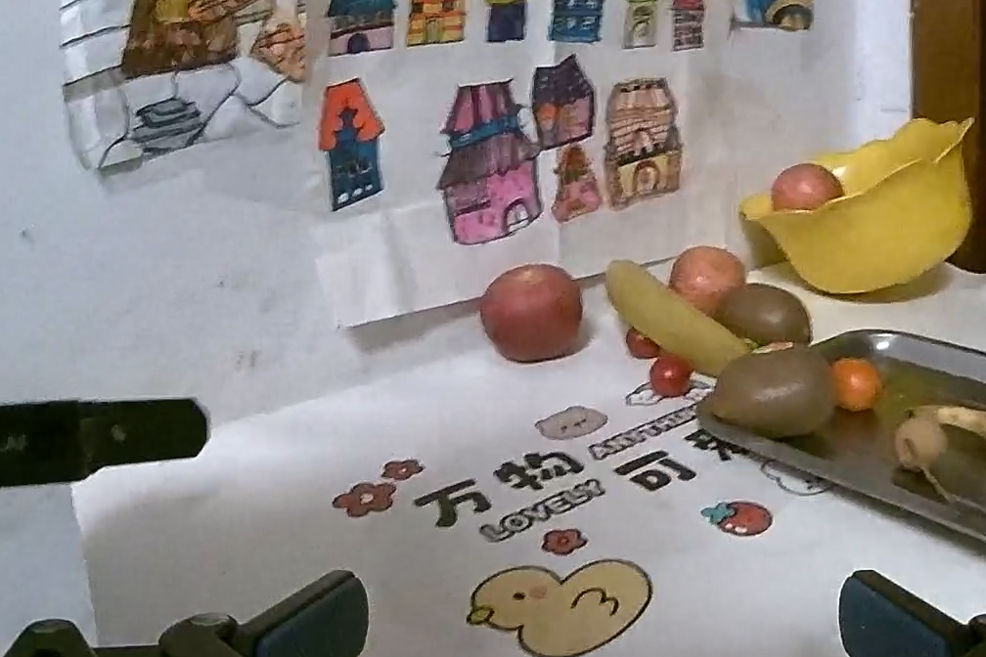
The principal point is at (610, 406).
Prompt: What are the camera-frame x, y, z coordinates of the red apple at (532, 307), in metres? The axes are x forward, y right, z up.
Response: (0.466, -0.045, 0.061)

